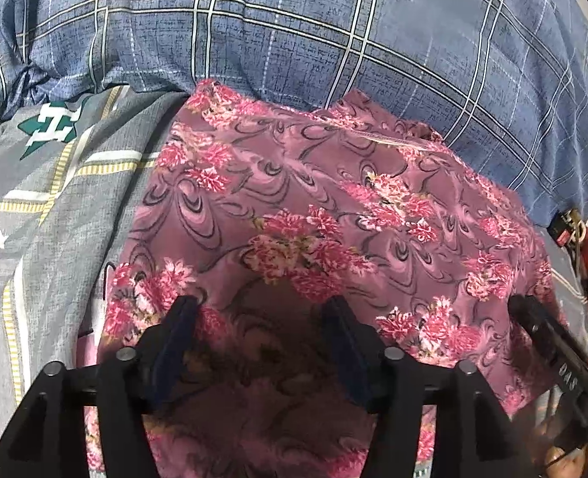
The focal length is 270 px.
Guess how far the spot at pixel (x=256, y=285) is from the lens. I need it in cm. Tell me briefly.
Answer:
Somewhere near 12.3 cm.
In this picture, how far from the camera is the spot at pixel (x=315, y=82)? I need it in cm. Tell me briefly.
Answer:
Depth: 22.5 cm.
I need to know: is the spot at pixel (x=179, y=218) over 20 cm from the camera?
Answer:
No.
Which is further off, the spot at pixel (x=304, y=48) or the spot at pixel (x=336, y=87)? Answer in a sentence.
Answer:
That would be the spot at pixel (x=336, y=87).
Could you estimate how far the spot at pixel (x=413, y=166) is from the camera? I need it in cm. Tell me briefly.
Answer:
Approximately 20.0 cm.
what is distance between the spot at pixel (x=256, y=285) and the spot at pixel (x=336, y=87)
I need it in cm. Tell me briefly.
Answer:
approx 21.0 cm
If I'm looking through this camera, how far away is the spot at pixel (x=400, y=158)? I need it in cm. Answer in a sentence.
Answer:
I'd say 20.1 cm.
